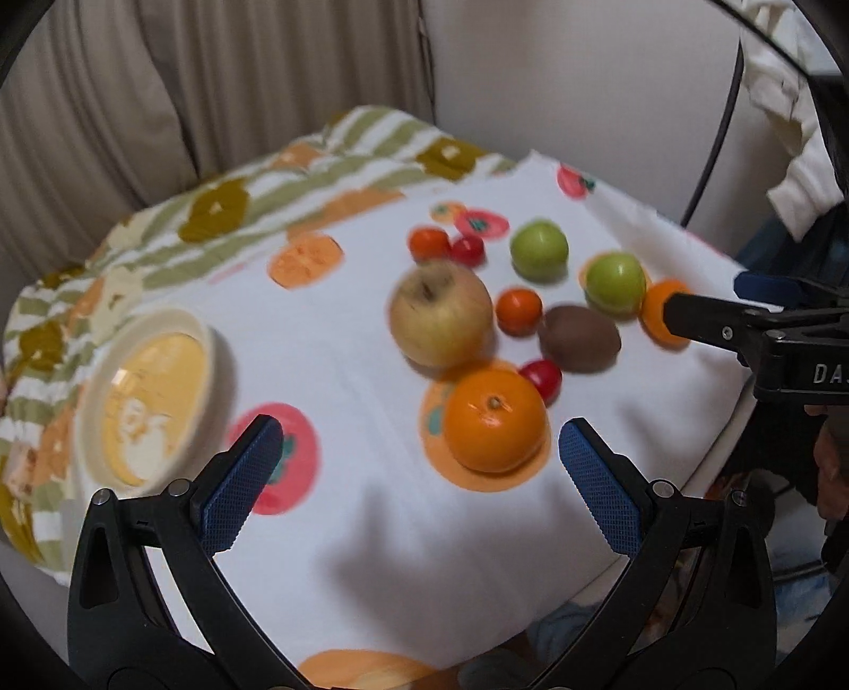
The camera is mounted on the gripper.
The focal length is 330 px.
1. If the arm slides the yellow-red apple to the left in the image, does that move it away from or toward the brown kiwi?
away from
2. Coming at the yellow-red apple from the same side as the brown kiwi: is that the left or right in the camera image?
right
